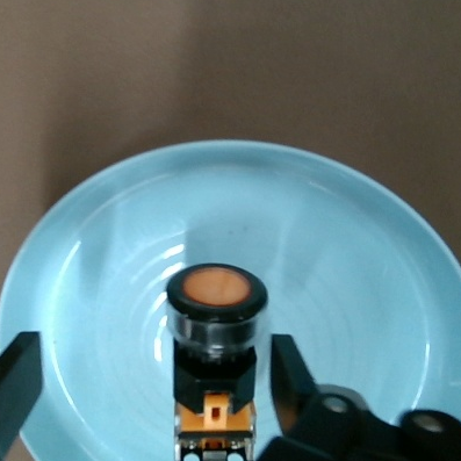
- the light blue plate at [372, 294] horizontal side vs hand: right
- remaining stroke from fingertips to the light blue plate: 1.1 cm
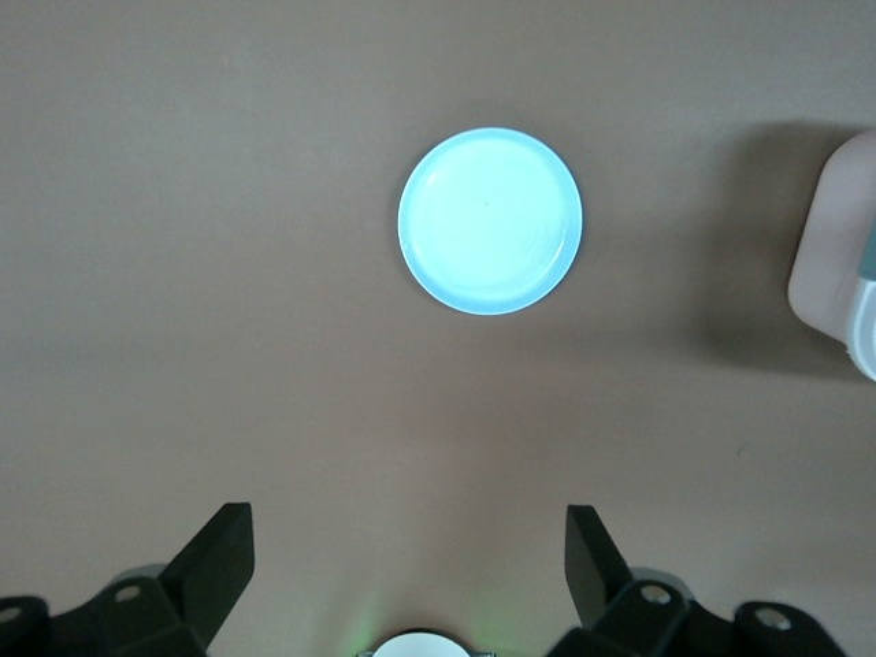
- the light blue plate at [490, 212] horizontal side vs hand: right
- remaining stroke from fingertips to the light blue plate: 39.7 cm
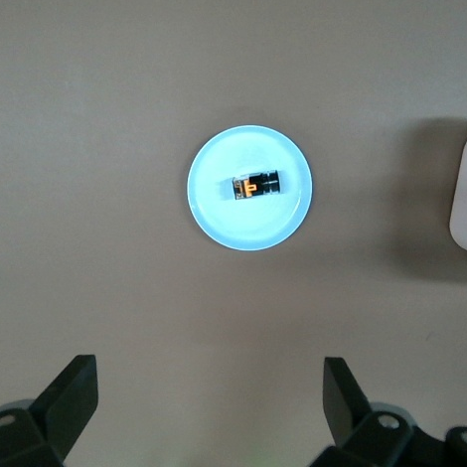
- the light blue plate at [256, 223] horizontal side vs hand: right
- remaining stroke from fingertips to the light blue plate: 43.9 cm
